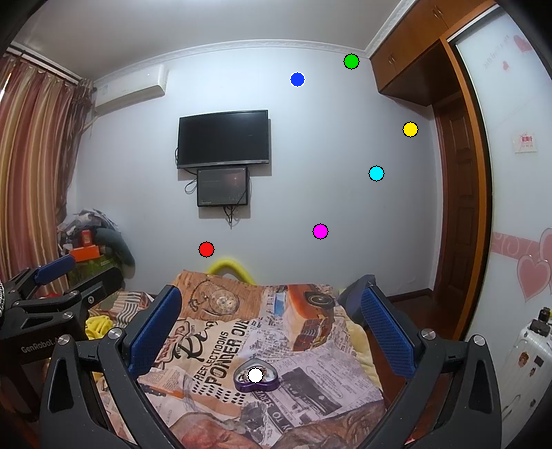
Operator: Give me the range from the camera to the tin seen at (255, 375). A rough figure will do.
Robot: 0.4 meters
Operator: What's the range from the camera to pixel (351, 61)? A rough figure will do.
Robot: 1.5 meters
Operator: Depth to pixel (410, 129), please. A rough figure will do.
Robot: 1.6 meters
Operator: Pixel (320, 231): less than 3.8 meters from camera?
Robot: Yep
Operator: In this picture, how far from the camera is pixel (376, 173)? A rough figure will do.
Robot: 1.6 meters
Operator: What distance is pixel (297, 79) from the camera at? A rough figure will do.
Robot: 1.5 meters
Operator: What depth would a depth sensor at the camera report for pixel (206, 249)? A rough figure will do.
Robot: 1.7 meters
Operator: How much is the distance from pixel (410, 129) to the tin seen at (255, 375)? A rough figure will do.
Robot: 2.3 meters
